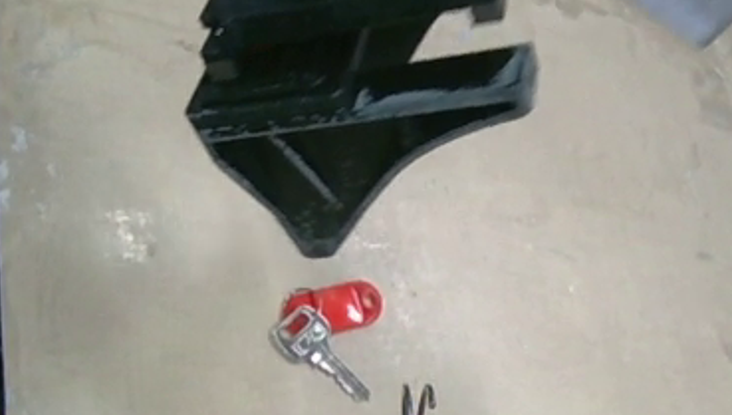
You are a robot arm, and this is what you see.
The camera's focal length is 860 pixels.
<question>Could you estimate how far the spot at pixel 586,292 is from the camera? No need to be exact.</question>
<answer>About 45 cm.</answer>
<question>Give the depth of the spot at pixel 243,378 relative to the camera. No need to be exact.</question>
<answer>About 38 cm.</answer>
<question>Please estimate how far the spot at pixel 243,378 lies from the spot at pixel 439,104. No need to be exact.</question>
<answer>About 19 cm.</answer>
<question>dist the spot at pixel 709,278 to the spot at pixel 586,292? No need to be exact.</question>
<answer>About 8 cm.</answer>
<question>Would the spot at pixel 439,104 be more than 10 cm from the camera in this shot? Return a boolean.</question>
<answer>True</answer>
<question>How far does the spot at pixel 633,217 sit from the spot at pixel 453,169? No need to be exact.</question>
<answer>About 11 cm.</answer>
